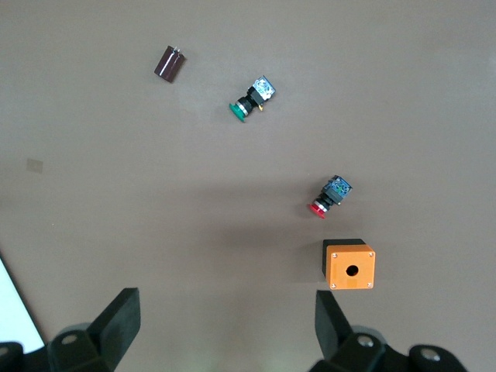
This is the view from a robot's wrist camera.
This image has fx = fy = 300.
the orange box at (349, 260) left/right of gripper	right
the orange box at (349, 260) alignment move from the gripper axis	right by 18.6cm / down by 10.8cm
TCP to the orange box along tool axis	34.4cm
